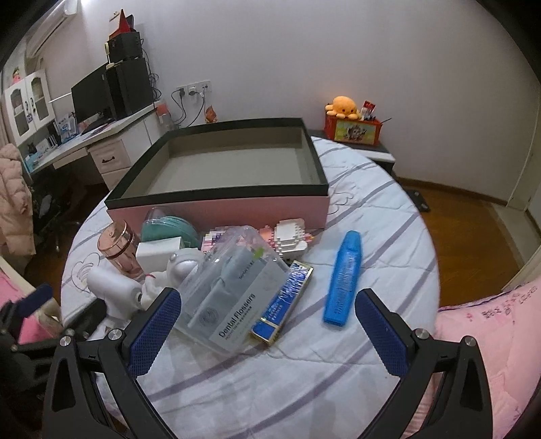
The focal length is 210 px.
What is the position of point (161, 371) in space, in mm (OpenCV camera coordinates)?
(-90, 120, 131)

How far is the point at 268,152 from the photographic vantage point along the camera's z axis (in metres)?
0.365

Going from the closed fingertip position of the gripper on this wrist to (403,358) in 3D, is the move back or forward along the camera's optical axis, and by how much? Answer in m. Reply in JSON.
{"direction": "back", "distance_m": 0.073}

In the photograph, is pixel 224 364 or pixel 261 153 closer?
pixel 224 364

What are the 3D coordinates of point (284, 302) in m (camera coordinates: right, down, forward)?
(0.015, 0.058, 0.164)

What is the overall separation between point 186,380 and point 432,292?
250mm

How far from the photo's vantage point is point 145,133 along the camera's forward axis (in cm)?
102.3

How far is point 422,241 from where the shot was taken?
0.208 m

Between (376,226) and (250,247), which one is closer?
(250,247)

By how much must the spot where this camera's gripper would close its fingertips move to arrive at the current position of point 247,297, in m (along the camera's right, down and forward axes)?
(-0.015, 0.011, 0.018)

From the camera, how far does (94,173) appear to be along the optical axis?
1.612m

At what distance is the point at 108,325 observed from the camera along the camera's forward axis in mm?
140

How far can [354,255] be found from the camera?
0.189 meters

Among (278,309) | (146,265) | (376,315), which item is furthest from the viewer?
(146,265)

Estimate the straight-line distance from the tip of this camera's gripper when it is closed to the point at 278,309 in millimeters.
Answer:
42

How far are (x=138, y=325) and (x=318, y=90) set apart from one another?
1.404 meters

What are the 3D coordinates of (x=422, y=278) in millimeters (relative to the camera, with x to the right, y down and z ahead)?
(169, 50, 175)

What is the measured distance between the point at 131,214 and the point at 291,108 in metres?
1.262

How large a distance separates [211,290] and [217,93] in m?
1.377

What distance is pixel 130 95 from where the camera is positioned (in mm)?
836

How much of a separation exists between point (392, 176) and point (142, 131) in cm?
152.9

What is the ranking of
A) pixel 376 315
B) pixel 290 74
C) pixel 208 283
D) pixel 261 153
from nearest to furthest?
pixel 376 315 → pixel 208 283 → pixel 261 153 → pixel 290 74

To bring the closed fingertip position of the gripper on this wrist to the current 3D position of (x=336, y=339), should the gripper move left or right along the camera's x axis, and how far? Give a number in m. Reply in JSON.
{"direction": "right", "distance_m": 0.056}

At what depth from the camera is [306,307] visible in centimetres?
17.1

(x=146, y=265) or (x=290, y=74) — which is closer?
(x=146, y=265)

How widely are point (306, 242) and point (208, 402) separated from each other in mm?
173

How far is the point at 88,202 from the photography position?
162.1 centimetres
